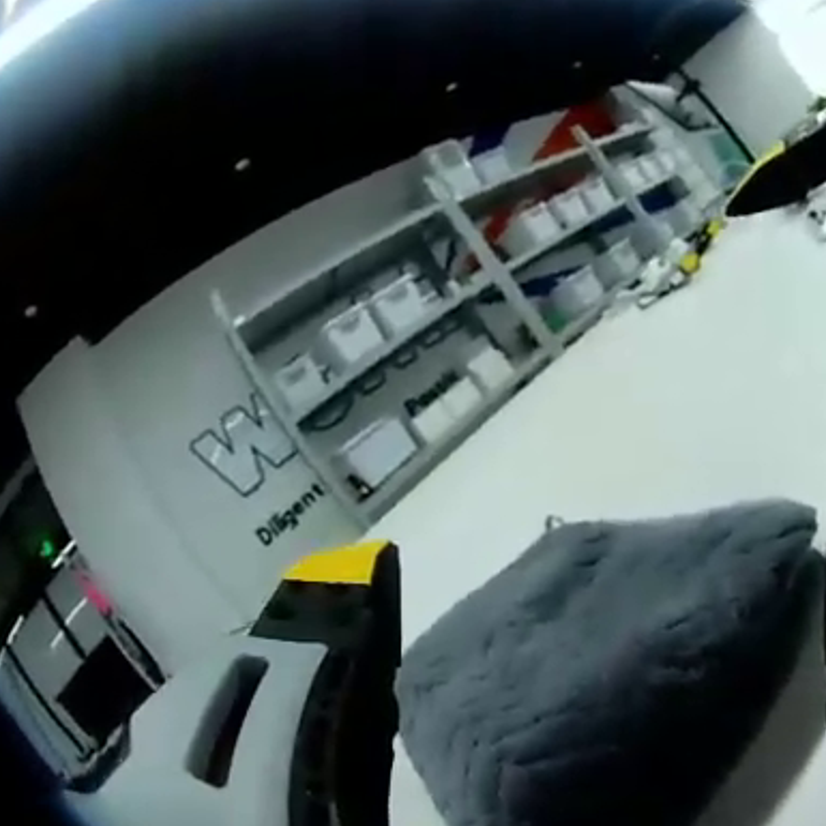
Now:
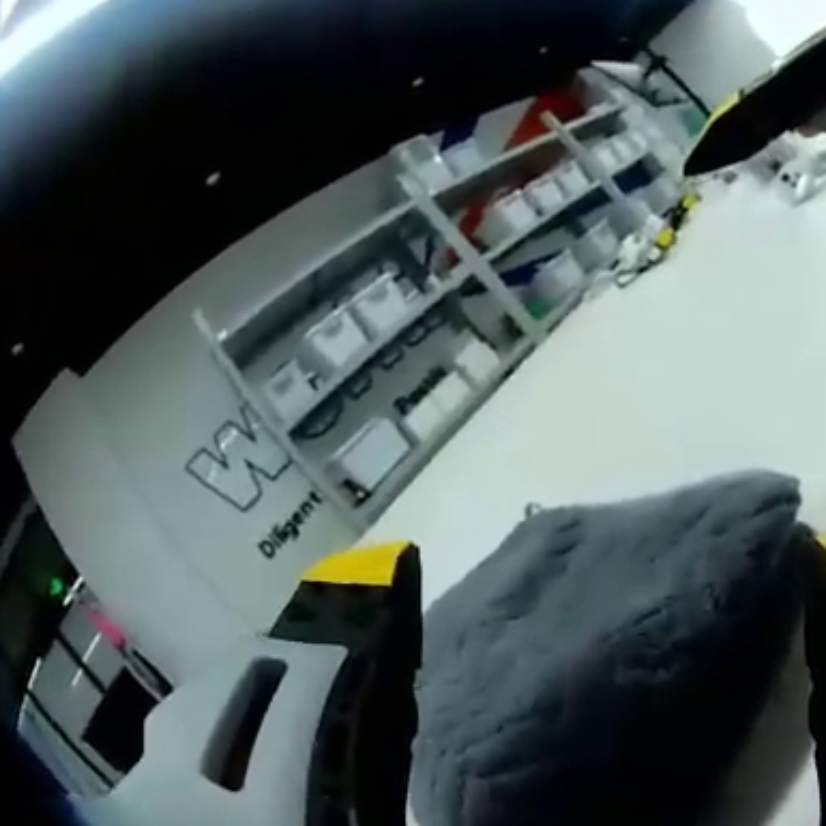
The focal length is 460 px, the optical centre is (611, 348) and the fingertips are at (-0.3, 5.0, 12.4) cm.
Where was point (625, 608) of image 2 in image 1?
[655, 615]
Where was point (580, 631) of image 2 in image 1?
[611, 635]
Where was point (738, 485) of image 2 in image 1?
[760, 512]
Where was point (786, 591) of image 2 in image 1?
[798, 610]
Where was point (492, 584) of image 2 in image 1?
[519, 588]
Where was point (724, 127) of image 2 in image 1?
[766, 175]
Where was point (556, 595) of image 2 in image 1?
[584, 602]
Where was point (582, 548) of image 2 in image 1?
[609, 560]
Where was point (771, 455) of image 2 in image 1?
[787, 484]
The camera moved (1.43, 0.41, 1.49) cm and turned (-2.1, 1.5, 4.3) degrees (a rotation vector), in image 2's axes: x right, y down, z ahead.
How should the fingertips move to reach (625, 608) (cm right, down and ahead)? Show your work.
In image 1: (655, 615)
Lens distortion: too large to triangulate
Estimated depth ≈ 13.0 cm
Right of the camera ≈ 0.4 cm
Down from the camera ≈ 8.3 cm
Offset = (right, down, depth) − fingertips = (0.4, 8.3, 13.0) − (-0.3, 5.0, 12.4) = (0.7, 3.3, 0.6) cm
Between the fingers? no
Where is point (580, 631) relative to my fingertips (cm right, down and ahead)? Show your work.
In image 1: (611, 635)
Lens distortion: too large to triangulate
Estimated depth ≈ 13.1 cm
Right of the camera ≈ -1.0 cm
Down from the camera ≈ 9.4 cm
Offset = (right, down, depth) − fingertips = (-1.0, 9.4, 13.1) − (-0.3, 5.0, 12.4) = (-0.7, 4.4, 0.7) cm
Between the fingers? no
